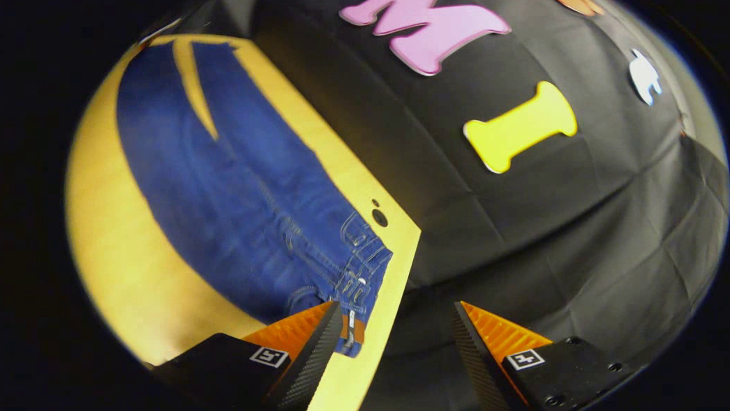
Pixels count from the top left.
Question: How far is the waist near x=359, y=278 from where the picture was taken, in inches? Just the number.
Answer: 14.5

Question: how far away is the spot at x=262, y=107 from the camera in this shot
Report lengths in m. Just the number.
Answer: 0.413

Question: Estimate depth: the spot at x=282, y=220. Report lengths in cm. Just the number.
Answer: 32.4

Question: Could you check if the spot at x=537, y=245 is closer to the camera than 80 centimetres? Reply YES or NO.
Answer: YES

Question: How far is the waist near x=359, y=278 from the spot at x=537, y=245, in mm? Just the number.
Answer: 583

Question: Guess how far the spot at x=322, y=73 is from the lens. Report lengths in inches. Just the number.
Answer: 19.1

